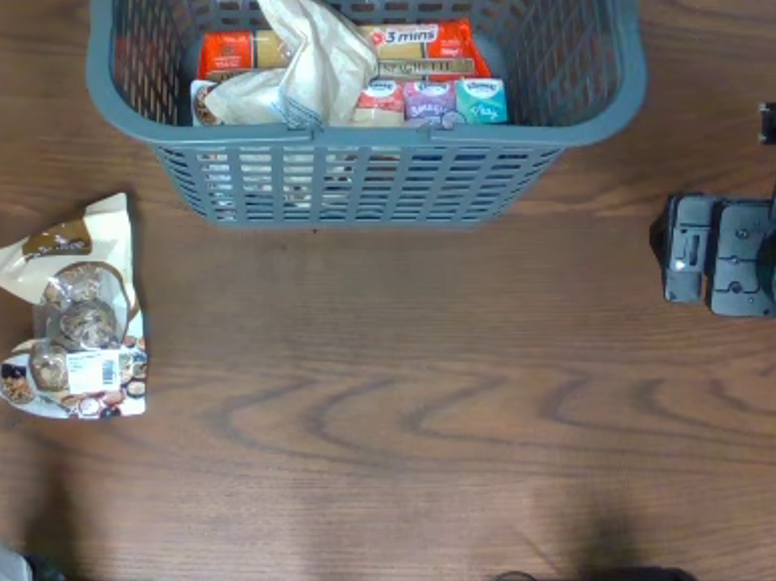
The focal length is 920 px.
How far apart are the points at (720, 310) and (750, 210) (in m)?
0.060
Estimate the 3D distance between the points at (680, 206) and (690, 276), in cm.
4.5
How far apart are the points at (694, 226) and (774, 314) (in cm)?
6.7
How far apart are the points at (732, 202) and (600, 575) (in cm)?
34.6
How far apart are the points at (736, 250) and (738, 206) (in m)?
0.025
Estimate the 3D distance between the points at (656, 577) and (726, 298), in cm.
28.6
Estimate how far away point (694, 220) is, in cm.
54.3
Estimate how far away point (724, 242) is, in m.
0.523
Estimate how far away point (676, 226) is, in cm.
54.6
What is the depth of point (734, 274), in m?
0.526
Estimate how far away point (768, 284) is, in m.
0.502
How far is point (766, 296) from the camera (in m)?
0.522
